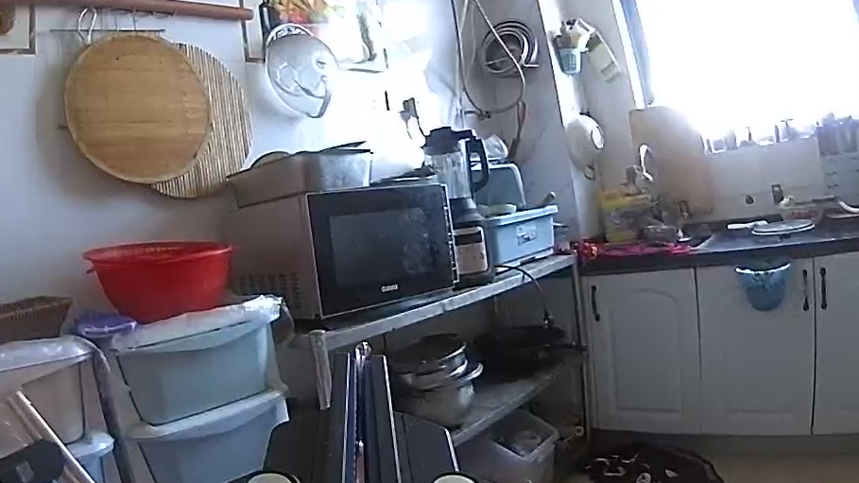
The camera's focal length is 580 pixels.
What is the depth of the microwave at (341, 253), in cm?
120.2
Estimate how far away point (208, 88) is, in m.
1.411
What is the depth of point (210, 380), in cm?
98.7
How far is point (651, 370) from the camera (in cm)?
177.9
